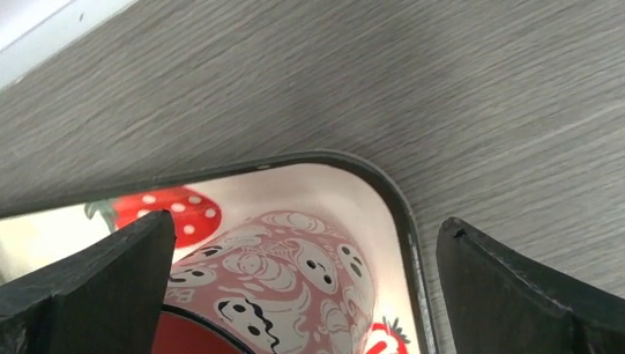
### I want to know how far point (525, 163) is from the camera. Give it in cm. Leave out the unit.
21.9

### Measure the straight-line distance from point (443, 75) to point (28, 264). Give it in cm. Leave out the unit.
26.8

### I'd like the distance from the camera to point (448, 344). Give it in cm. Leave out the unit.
23.7

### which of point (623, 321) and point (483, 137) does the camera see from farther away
point (483, 137)

